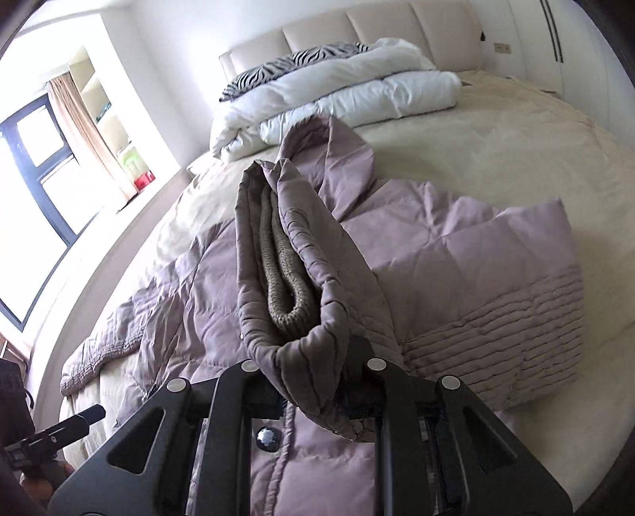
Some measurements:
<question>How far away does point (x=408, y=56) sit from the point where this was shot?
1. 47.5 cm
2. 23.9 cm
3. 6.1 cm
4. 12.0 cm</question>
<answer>1</answer>
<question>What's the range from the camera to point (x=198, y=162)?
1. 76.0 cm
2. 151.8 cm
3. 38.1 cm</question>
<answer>2</answer>
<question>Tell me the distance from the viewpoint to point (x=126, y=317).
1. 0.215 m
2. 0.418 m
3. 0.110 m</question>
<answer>2</answer>
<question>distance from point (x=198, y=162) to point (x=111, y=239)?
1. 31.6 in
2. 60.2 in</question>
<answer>1</answer>
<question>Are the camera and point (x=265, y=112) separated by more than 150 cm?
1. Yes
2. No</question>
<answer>2</answer>
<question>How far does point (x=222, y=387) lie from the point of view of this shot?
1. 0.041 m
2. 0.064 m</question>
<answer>2</answer>
